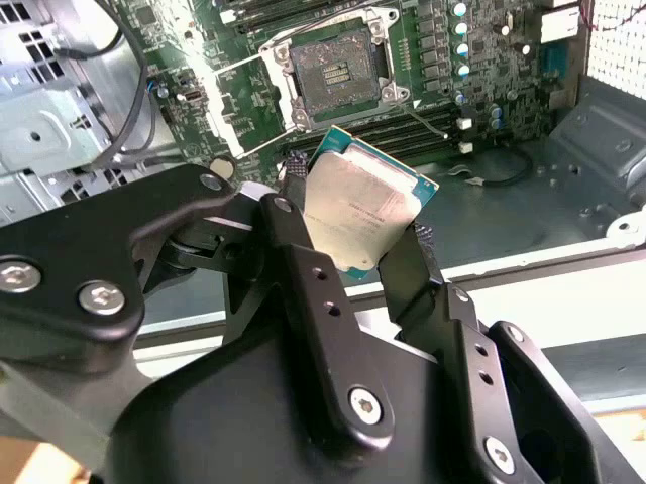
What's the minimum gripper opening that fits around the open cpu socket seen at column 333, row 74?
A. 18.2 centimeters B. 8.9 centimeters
B
